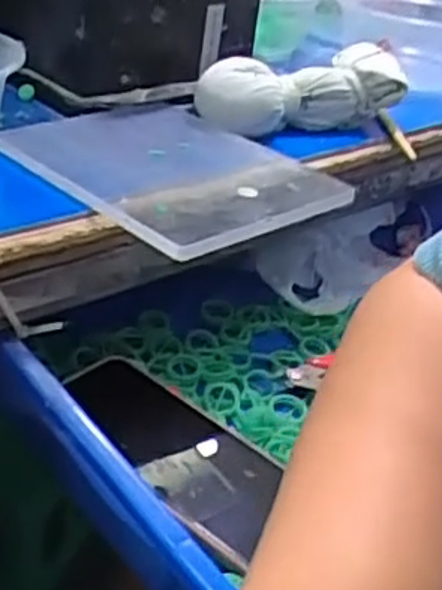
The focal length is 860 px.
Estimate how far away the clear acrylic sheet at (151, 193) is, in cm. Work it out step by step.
Edges: (0, 140), (353, 198)
Physical size ≈ 20.9 cm
Apparent size = √((353 − 0)² + (198 − 140)²) = 358 px
Distance from the camera = focal length × physical size ÷ apparent size = 860 × 20.9 ÷ 358 = 50.2 cm
